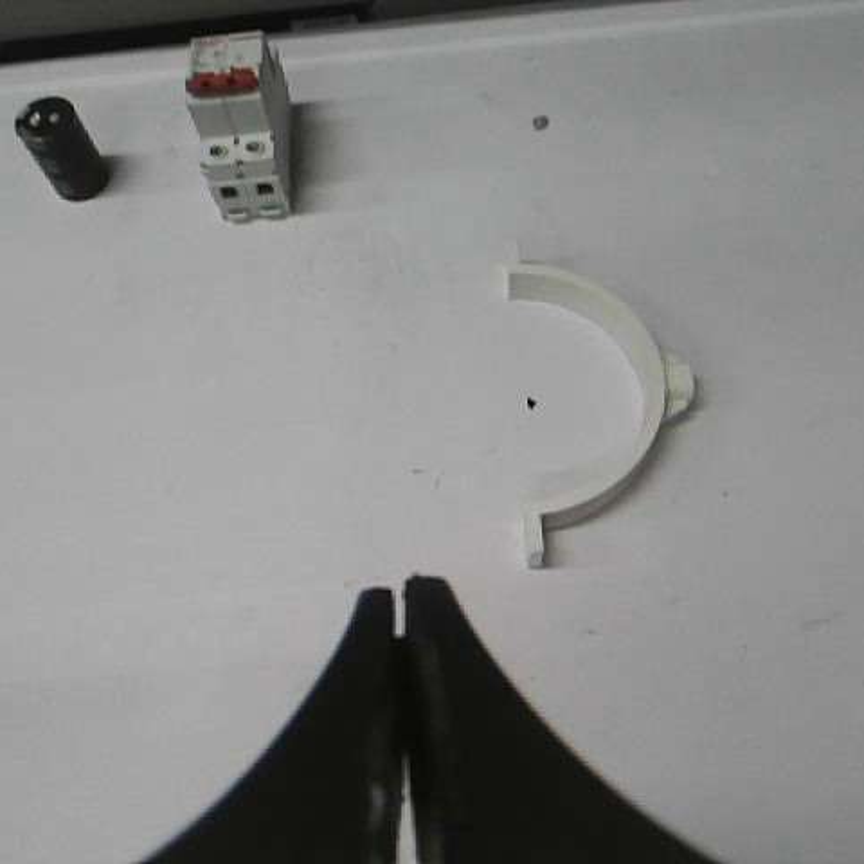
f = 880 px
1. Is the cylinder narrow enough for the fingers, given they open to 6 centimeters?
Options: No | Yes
Yes
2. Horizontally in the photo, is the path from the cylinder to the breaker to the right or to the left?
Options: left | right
right
